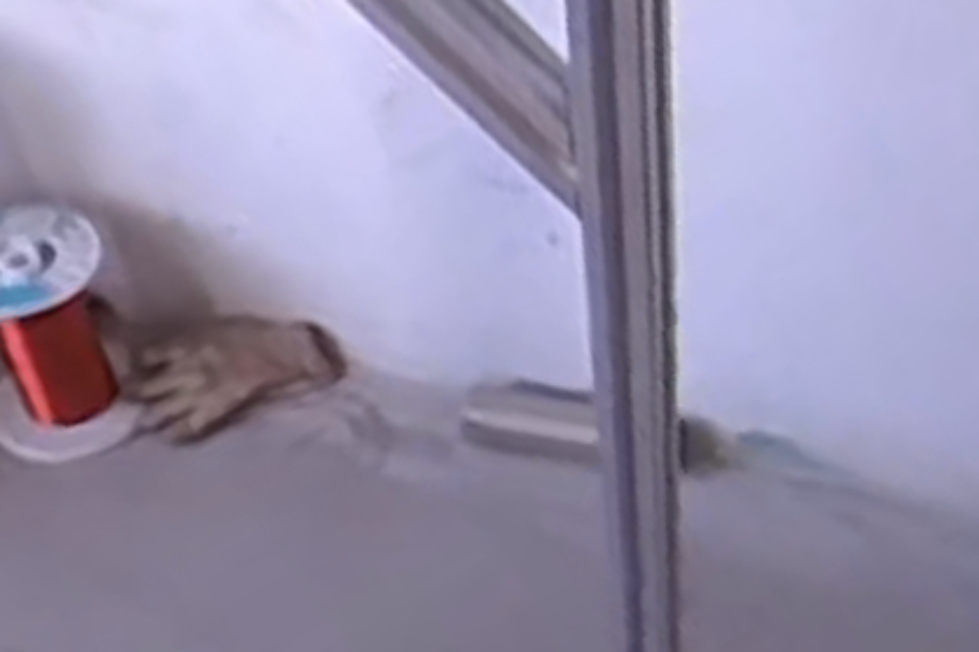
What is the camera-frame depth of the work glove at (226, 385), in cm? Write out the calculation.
Edges: (141, 422), (339, 346)
Physical span across the line of sight ≈ 23.8 cm
Span in the image = √((339 − 141)² + (422 − 346)²) = 212 px
Focal length ≈ 1720 px
Depth = focal length × physical span / span in the image = 1720 × 23.8 / 212 = 193.1 cm
